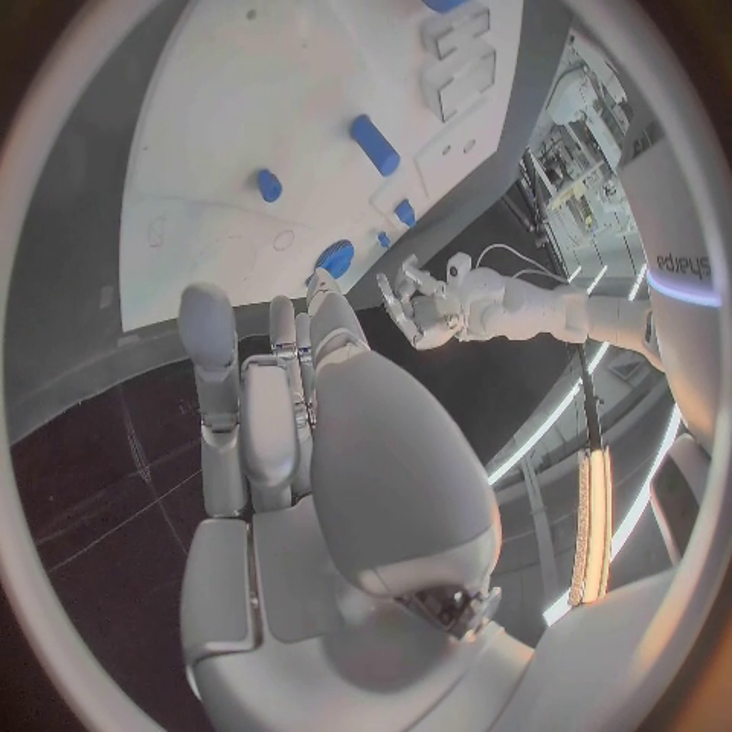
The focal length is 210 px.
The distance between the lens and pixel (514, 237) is 57.0 cm.
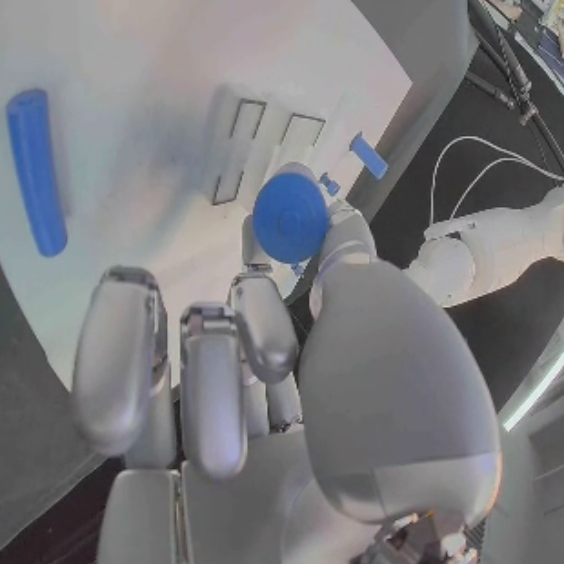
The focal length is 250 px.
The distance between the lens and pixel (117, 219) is 10.8 cm.
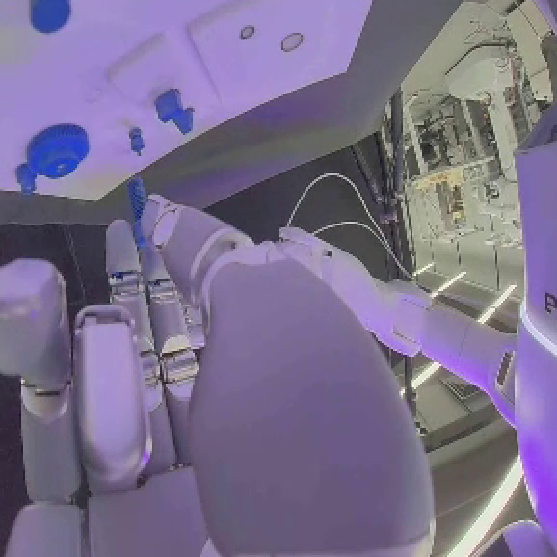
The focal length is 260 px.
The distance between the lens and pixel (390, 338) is 48.8 cm.
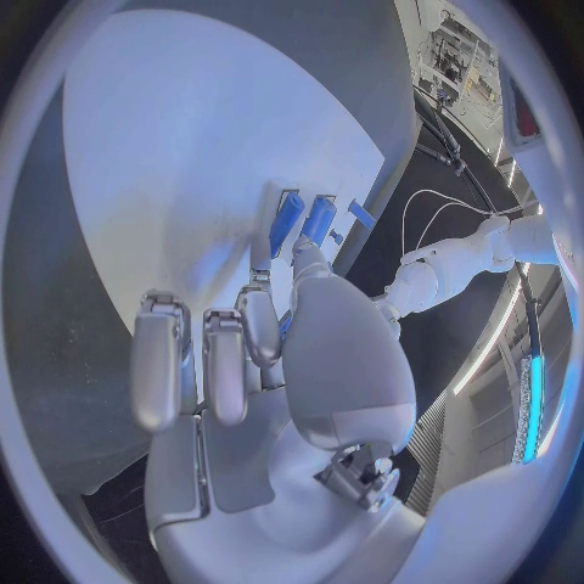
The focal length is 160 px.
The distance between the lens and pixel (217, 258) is 11.2 cm.
